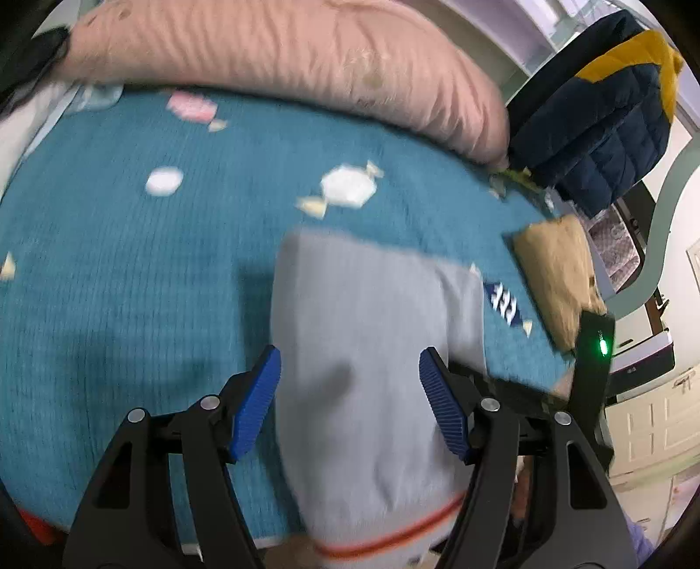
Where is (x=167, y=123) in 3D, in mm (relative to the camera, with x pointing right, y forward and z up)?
(-255, 260, 224)

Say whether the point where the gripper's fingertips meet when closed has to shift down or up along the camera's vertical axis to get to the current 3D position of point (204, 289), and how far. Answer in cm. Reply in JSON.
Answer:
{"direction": "up", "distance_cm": 2.9}

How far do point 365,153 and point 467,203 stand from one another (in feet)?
0.736

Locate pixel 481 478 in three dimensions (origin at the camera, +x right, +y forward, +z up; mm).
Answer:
(31, 45, -46)

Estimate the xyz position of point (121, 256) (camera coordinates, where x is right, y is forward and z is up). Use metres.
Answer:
(-0.206, 0.176, 0.024)

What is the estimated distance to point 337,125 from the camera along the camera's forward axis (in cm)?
41.2

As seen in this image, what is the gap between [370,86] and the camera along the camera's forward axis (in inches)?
14.03

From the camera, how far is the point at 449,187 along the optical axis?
47.3 centimetres

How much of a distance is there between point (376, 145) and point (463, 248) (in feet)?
0.760

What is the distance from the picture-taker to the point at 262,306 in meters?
0.221

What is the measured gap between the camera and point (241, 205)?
0.258 m

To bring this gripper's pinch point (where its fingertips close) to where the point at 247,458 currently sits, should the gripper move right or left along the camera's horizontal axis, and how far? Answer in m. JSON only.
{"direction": "left", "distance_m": 0.076}

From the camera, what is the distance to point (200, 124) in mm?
284

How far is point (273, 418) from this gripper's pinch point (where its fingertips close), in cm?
10.2

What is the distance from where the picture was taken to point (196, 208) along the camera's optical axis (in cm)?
23.3

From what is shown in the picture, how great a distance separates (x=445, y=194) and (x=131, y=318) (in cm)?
49.2

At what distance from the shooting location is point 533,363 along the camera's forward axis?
1.156 ft

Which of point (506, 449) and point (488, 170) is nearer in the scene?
point (506, 449)

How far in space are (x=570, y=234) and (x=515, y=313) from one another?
0.255 metres

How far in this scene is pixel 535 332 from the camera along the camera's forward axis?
390 millimetres

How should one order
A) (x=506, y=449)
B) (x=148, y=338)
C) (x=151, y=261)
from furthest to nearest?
1. (x=151, y=261)
2. (x=148, y=338)
3. (x=506, y=449)

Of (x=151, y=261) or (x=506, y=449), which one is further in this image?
(x=151, y=261)

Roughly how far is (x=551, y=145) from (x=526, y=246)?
24.9cm

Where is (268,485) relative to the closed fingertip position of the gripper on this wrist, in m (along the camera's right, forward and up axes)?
(-0.061, 0.023, -0.117)

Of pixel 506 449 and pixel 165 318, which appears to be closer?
pixel 506 449

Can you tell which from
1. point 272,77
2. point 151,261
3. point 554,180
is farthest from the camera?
point 554,180

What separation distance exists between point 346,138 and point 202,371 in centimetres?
39.9
